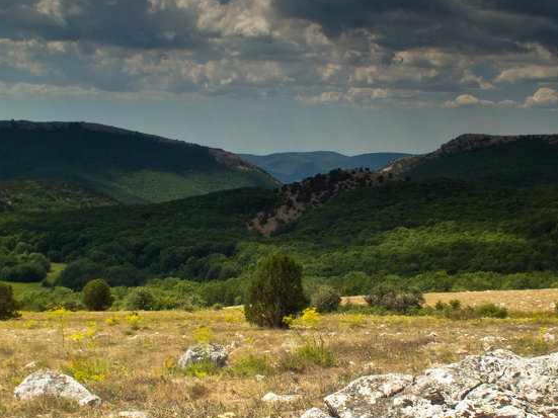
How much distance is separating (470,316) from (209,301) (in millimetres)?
26512

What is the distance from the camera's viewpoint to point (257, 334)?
51.5 feet

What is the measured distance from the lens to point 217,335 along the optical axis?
15334mm

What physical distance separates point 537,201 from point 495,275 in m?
35.0

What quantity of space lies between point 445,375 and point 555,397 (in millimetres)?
745

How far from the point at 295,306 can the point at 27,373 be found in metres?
10.7

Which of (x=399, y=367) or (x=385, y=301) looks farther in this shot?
(x=385, y=301)

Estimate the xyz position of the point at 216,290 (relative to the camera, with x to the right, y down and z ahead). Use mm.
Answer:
(-6050, 8317, 49199)

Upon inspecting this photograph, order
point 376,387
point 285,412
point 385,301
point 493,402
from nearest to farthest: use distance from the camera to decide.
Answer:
point 493,402, point 376,387, point 285,412, point 385,301

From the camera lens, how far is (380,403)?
3.23m

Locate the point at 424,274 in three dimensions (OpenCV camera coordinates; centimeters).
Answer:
(1629, 751, 5386)

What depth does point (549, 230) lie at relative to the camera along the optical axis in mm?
60839

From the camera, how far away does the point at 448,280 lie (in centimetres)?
4875

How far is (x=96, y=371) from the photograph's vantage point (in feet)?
28.2

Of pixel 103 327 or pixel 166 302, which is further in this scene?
pixel 166 302

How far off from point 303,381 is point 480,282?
41.4 metres

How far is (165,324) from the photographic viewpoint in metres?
19.4

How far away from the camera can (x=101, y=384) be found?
26.0 ft

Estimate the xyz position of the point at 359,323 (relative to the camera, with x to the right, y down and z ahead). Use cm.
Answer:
(303, 434, 1817)

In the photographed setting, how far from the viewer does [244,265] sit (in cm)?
7555

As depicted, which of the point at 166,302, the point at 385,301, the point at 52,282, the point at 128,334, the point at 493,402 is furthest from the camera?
the point at 52,282

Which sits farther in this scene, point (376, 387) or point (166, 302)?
point (166, 302)

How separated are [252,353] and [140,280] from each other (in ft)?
222
